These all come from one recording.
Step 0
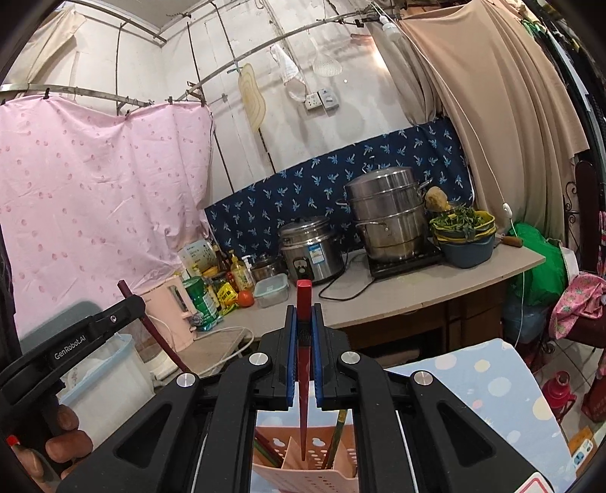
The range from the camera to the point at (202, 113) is 113 cm.
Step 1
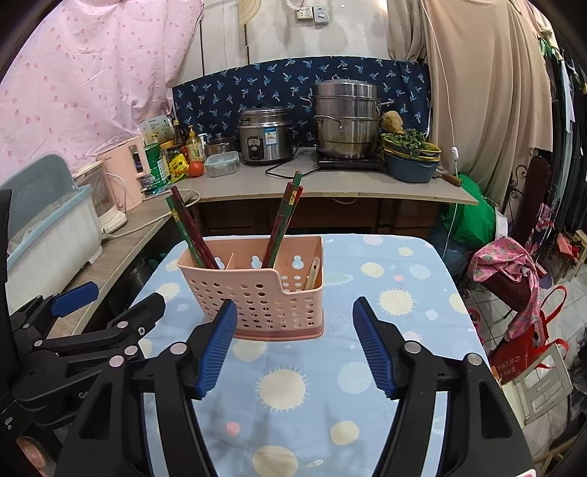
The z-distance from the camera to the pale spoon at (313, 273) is 31 cm.
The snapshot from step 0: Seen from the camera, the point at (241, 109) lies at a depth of 118 cm.
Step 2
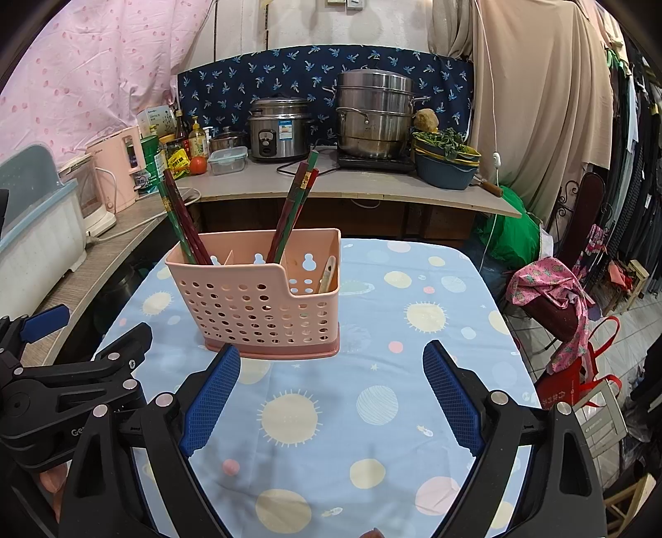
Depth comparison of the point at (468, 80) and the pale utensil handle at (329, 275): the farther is the point at (468, 80).
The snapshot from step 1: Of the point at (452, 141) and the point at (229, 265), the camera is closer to the point at (229, 265).
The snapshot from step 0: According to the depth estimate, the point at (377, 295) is 72 cm from the camera.
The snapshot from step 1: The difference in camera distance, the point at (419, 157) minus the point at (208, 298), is 37 cm.
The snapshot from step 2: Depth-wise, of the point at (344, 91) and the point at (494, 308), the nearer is the point at (494, 308).
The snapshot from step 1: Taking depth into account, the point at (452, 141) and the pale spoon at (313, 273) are 111 cm apart.
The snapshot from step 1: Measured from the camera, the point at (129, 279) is 57 cm away.
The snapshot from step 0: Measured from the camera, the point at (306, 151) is 119 cm away.
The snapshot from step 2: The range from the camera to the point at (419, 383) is 28 cm.
